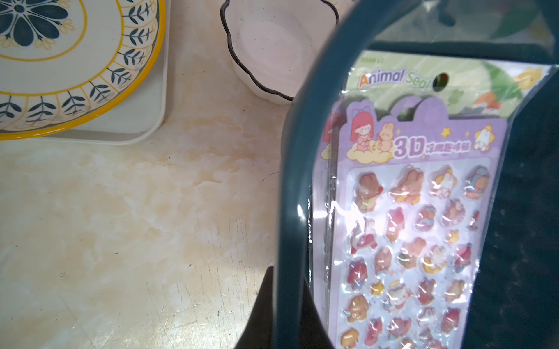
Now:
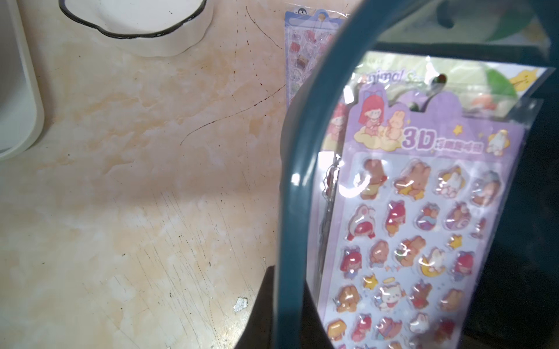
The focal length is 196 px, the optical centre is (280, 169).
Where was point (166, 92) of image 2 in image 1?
[264, 131]
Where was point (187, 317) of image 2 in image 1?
[226, 337]
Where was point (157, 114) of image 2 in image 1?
[251, 147]
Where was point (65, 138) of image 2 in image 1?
[170, 141]
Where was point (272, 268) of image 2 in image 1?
on the gripper
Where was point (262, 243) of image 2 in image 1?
hidden
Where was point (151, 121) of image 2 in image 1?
[245, 151]
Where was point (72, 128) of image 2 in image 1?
[179, 134]
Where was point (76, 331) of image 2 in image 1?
[127, 328]
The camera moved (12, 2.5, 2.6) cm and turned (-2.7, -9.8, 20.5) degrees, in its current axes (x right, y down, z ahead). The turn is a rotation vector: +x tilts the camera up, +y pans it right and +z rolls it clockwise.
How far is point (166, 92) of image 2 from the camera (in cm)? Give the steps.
Same point in image 1: (264, 131)
Lens distortion: small
Corrected for the turn = (264, 131) rotated by (2.7, 9.8, -20.5) degrees = (283, 124)
Shift in x = 283 - 166 = 117 px
Pixels from centre = 283 - 280 = 3 px
Depth = (focal length × move right - pixels from centre × move ahead) / shift = (196 × 12 - 3 × 2.6) / 117 = (2352 - 7.8) / 117 = 2344.2 / 117 = 20.0 cm
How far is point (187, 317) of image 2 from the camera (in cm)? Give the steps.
Same point in image 1: (226, 337)
Lens distortion: small, but non-square pixels can throw off triangulation
Depth ≈ 17.6 cm
